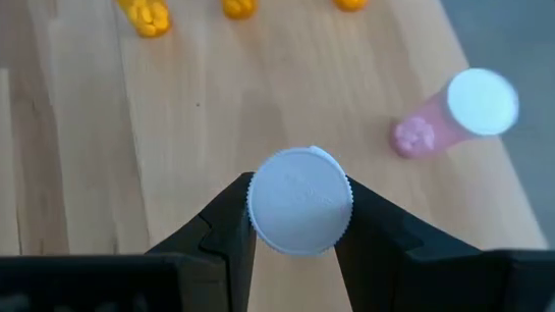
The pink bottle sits 119 mm from the camera.
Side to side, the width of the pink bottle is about 22 mm.
